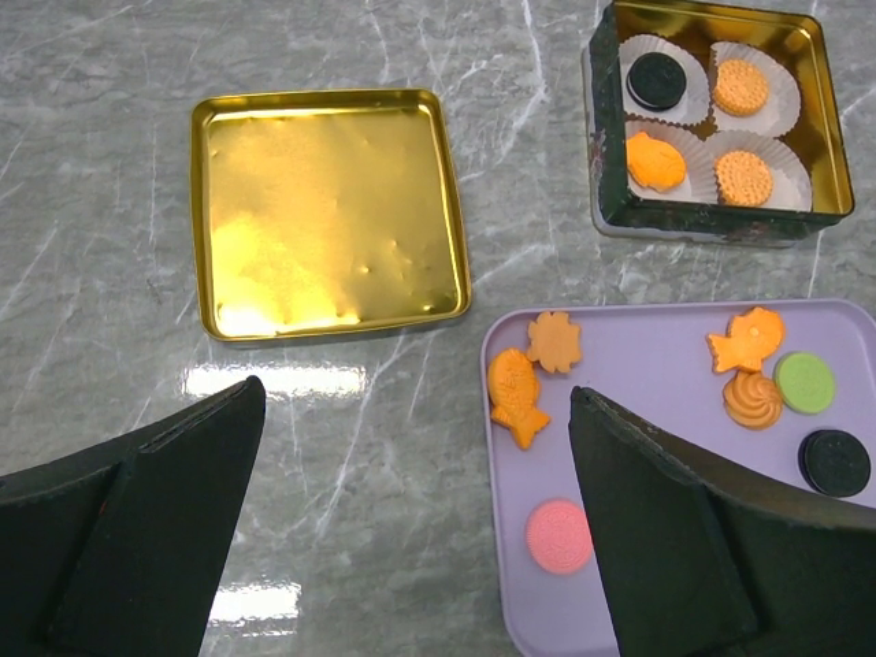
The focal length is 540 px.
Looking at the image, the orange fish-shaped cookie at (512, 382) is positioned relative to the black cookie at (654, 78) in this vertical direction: down.
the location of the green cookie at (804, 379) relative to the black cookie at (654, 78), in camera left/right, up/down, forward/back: 0.092 m right, 0.232 m down and 0.037 m back
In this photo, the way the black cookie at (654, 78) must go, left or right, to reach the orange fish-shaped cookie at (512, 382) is left.
